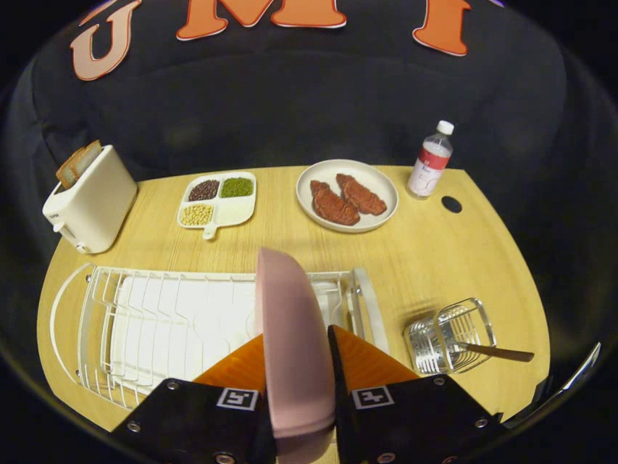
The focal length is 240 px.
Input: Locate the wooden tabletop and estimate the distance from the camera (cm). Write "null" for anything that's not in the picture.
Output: (434, 251), 37 cm
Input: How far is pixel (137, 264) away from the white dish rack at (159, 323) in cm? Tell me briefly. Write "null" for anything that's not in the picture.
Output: 14 cm
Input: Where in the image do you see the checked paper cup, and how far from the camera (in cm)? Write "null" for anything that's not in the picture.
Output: null
